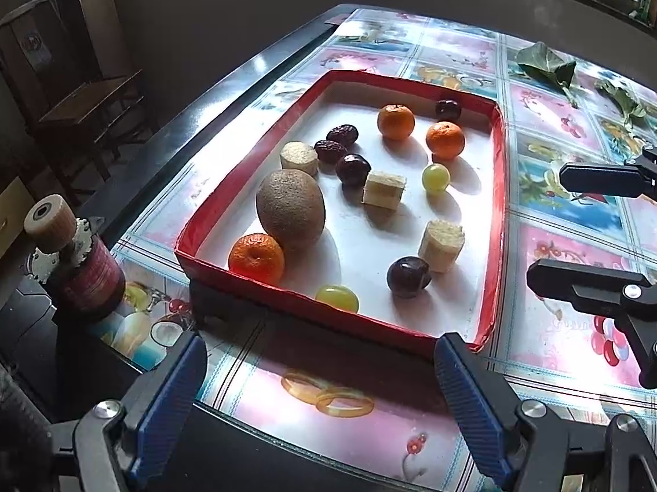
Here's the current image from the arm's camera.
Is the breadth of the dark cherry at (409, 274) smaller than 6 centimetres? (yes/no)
yes
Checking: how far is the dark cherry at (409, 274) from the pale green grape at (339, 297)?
4.5 centimetres
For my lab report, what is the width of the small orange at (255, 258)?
3.4 centimetres
